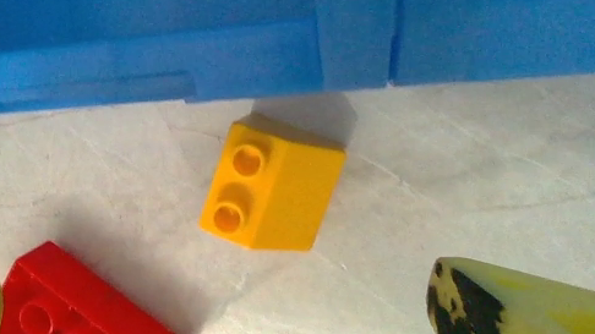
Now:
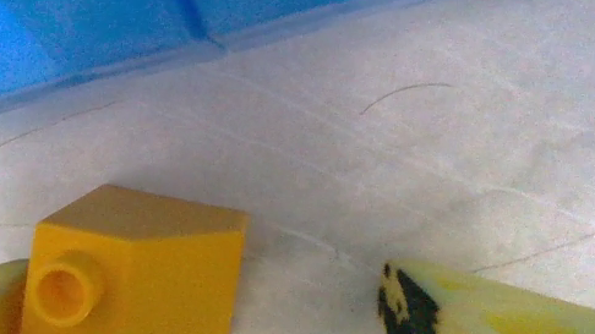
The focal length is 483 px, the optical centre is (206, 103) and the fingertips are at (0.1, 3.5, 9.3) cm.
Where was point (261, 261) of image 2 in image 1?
[350, 179]
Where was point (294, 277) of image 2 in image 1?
[369, 192]
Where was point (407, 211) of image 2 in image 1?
[452, 161]
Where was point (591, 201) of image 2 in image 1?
[583, 175]
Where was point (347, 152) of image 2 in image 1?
[420, 117]
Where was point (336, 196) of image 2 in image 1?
[407, 144]
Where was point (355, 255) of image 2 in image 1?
[413, 184]
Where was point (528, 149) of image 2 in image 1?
[545, 135]
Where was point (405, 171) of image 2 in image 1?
[458, 136]
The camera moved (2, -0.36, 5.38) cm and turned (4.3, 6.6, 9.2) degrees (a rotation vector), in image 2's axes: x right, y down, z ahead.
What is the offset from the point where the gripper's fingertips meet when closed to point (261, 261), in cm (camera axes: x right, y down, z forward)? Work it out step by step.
Same point in image 1: (350, 179)
Lens distortion: small
With the camera's turn undone = (350, 179) rotated by (-4.3, -6.6, -9.2) degrees = (306, 194)
Disparity in y = 194 - 261 = -67 px
Pixels from centre = 194 - 103 = 91 px
Depth = (focal length * move down - pixels from centre * move ahead) / disparity = (483 * (-0.36) - 91 * 5.38) / (-67) = (-173.88 - 489.58) / (-67) = -663.46 / (-67) = 9.9 cm
Right of the camera = (x - centre x) * depth / focal length = (261 - 206) * 9.9 / 483 = 1.1 cm
Down from the camera = (y - centre y) * depth / focal length = (261 - 103) * 9.9 / 483 = 3.2 cm
From the fingertips = (right, down, depth) - fingertips = (1.1, 3.2, 9.9) - (0.1, 3.5, 9.3) = (1.0, -0.3, 0.6) cm
Between the fingers? maybe
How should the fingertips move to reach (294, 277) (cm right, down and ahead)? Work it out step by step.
Same point in image 1: (369, 192)
Lens distortion: small
With the camera's turn undone = (369, 192) rotated by (-4.3, -6.6, -9.2) degrees = (326, 204)
Disparity in y = 204 - 277 = -73 px
Pixels from centre = 204 - 103 = 101 px
Depth = (focal length * move down - pixels from centre * move ahead) / disparity = (483 * (-0.36) - 101 * 5.38) / (-73) = (-173.88 - 543.38) / (-73) = -717.26 / (-73) = 9.8 cm
Right of the camera = (x - centre x) * depth / focal length = (294 - 206) * 9.8 / 483 = 1.8 cm
Down from the camera = (y - centre y) * depth / focal length = (277 - 103) * 9.8 / 483 = 3.5 cm
From the fingertips = (right, down, depth) - fingertips = (1.8, 3.5, 9.8) - (0.1, 3.5, 9.3) = (1.7, 0.0, 0.5) cm
Between the fingers? yes
